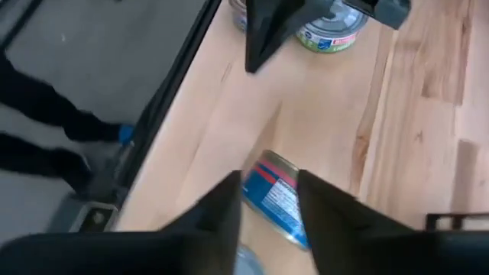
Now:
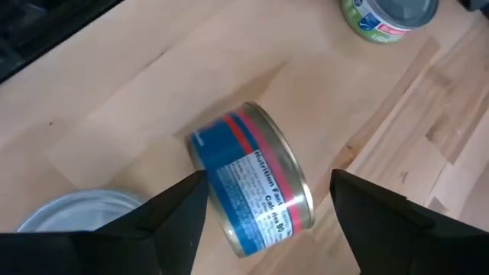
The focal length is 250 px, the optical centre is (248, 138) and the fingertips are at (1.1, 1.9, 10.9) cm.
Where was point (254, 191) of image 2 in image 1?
[289, 204]
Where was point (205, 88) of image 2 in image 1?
[235, 151]
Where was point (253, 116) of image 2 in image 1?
[269, 157]
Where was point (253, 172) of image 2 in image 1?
[282, 193]
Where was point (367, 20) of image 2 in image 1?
[322, 43]
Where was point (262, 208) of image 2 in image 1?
[298, 212]
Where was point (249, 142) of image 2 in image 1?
[272, 176]
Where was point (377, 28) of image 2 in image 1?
[332, 44]
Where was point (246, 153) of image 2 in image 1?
[273, 183]
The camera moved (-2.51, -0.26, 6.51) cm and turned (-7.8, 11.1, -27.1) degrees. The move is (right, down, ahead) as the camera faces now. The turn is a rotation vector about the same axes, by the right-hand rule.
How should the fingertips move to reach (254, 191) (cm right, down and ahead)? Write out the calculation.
In image 1: (289, 204)
Lens distortion: small
Corrected for the turn = (289, 204) rotated by (7.8, -11.1, 27.1) degrees = (216, 170)
Disparity in x = 216 − 254 = -38 px
Pixels from centre = 216 − 248 = -32 px
Depth = (focal length × move right − pixels from centre × move ahead) ÷ disparity = (250 × (-2.51) − (-32) × 6.51) ÷ (-38) = (-627.5 − (-208.32)) ÷ (-38) = -419.18 ÷ (-38) = 11.0 cm
Right of the camera = (x − centre x) × depth ÷ focal length = (254 − 248) × 11.0 ÷ 250 = 0.3 cm
Down from the camera = (y − centre y) × depth ÷ focal length = (191 − 138) × 11.0 ÷ 250 = 2.3 cm
From the fingertips = (right, down, depth) − fingertips = (0.3, 2.3, 11.0) − (1.1, 1.9, 10.9) = (-0.8, 0.4, 0.1) cm
Is that point where the fingertips would close? yes
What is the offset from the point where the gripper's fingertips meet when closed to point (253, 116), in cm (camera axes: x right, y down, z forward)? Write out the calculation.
In image 1: (269, 157)
Lens distortion: small
Corrected for the turn = (269, 157) rotated by (7.8, -11.1, 27.1) degrees = (219, 120)
Disparity in x = 219 − 253 = -34 px
Pixels from centre = 219 − 248 = -29 px
Depth = (focal length × move right − pixels from centre × move ahead) ÷ disparity = (250 × (-2.51) − (-29) × 6.51) ÷ (-34) = (-627.5 − (-188.79)) ÷ (-34) = -438.71 ÷ (-34) = 12.9 cm
Right of the camera = (x − centre x) × depth ÷ focal length = (253 − 248) × 12.9 ÷ 250 = 0.3 cm
Down from the camera = (y − centre y) × depth ÷ focal length = (116 − 138) × 12.9 ÷ 250 = -1.1 cm
From the fingertips = (right, down, depth) − fingertips = (0.3, -1.1, 12.9) − (1.1, 1.9, 10.9) = (-0.8, -3.0, 2.0) cm
Is that point where the fingertips would close? no
